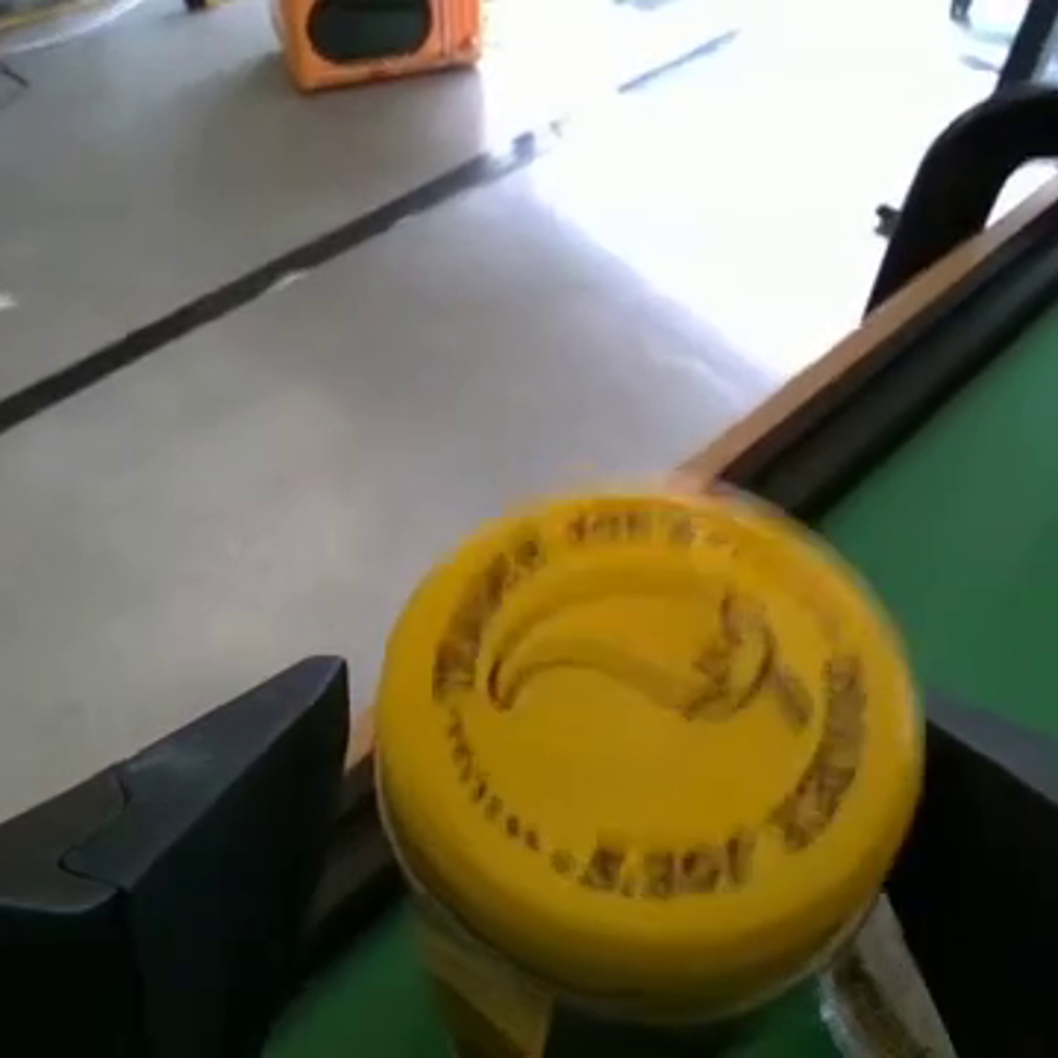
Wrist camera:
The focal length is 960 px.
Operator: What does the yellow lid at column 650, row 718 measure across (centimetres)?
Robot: Something like 4.7 cm.
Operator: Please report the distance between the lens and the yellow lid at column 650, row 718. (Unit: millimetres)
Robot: Approximately 81 mm.
